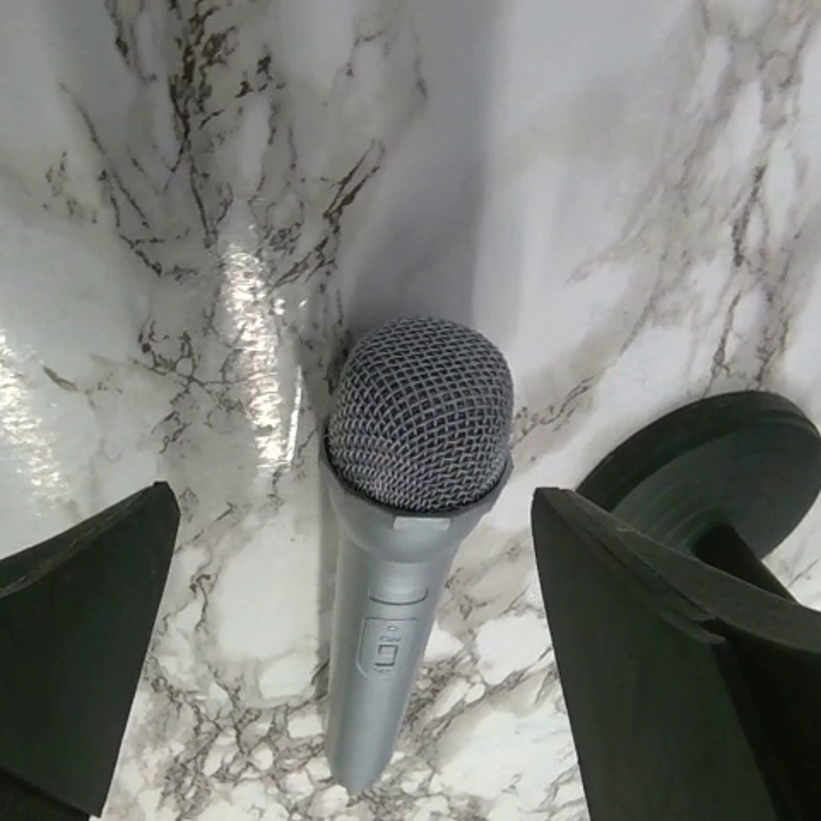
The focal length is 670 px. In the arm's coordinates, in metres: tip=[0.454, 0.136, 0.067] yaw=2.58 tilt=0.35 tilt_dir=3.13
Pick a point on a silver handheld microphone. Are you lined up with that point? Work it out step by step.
Silver handheld microphone: pixel (409, 515)
Spot straight below the gripper: (351, 482)
Gap right in the picture ≈ 0.011 m
Gap up in the picture ≈ -0.005 m
Picture right, in the arm's axes = (cos(yaw), sin(yaw)) = (cos(2.58), sin(2.58)) = (-0.846, 0.533)
Picture up, in the arm's axes = (-sin(yaw), cos(yaw)) = (-0.533, -0.846)
Move = gap right × picture right + gap up × picture up = 0.011 × (-0.846, 0.533) + (-0.005) × (-0.533, -0.846) = (-0.007, 0.010) m
Target = tip + move = (0.454, 0.136) + (-0.007, 0.010) = (0.447, 0.146) m
Distance to move = √((-0.007)² + 0.010²) = 0.012 m
Lined up (within 0.02 m)? 0.012 < 0.02, so yes
